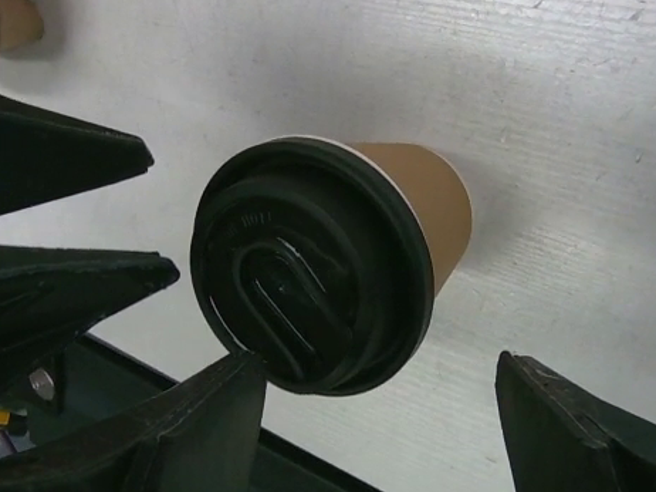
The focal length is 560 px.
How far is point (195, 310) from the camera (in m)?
0.356
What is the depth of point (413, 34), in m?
0.242
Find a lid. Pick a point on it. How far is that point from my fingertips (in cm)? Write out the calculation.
Where the fingertips would meet: pixel (370, 338), depth ≈ 14.9 cm
Lid: pixel (310, 270), depth ≈ 16.7 cm
Forward = object depth − fingertip depth = 16.7 − 14.9 = 1.8 cm
Right of the fingertips ≈ -1.8 cm
Down from the fingertips ≈ -1.8 cm
Straight-line distance = √(forward² + right² + down²) = √(1.8² + (-1.8)² + (-1.8)²) = 3.1 cm
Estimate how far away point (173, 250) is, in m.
0.348
